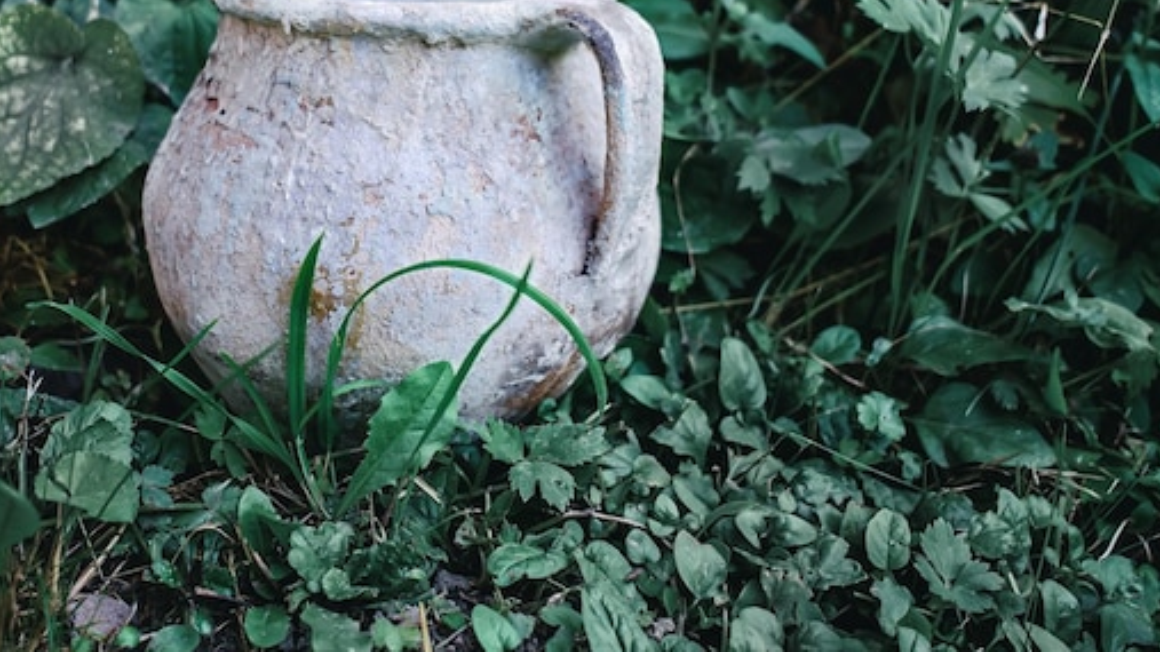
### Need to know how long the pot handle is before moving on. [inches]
about 4.3 inches

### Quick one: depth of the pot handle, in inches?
about 26.6 inches

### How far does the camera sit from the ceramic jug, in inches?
about 26.7 inches

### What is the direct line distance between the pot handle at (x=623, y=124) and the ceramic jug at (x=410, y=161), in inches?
about 3.4 inches

